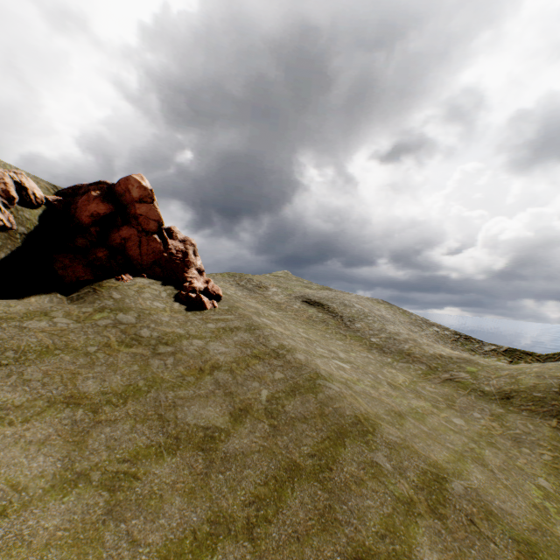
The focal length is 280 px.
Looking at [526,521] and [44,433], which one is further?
[526,521]

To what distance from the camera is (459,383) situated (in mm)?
24422

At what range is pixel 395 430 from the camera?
13.9 meters

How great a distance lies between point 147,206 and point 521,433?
3046cm

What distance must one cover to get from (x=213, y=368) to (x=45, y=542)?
8371 mm

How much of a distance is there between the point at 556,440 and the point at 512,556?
1212 cm

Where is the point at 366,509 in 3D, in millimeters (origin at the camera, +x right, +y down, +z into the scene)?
(2915, 7767, 9469)

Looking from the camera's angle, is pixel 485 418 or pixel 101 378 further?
pixel 485 418

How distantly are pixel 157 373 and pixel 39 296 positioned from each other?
931 centimetres

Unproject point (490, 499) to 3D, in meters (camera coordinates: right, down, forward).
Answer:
(8.58, 8.94, 11.42)

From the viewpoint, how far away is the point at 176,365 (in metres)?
14.1

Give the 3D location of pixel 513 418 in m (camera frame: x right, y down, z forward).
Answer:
(15.95, 9.49, 19.16)

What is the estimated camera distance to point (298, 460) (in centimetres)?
1073

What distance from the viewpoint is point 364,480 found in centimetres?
1048

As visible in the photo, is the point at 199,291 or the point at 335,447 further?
the point at 199,291

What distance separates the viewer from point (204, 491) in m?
9.03

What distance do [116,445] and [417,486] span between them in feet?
37.0

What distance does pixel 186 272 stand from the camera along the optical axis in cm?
2366

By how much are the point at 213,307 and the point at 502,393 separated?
23853 mm

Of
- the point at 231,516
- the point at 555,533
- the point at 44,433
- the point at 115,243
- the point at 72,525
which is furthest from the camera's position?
the point at 115,243

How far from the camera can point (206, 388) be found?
43.3ft

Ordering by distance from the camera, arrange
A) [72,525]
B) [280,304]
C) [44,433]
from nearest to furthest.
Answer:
[72,525] → [44,433] → [280,304]

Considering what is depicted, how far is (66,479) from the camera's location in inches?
322
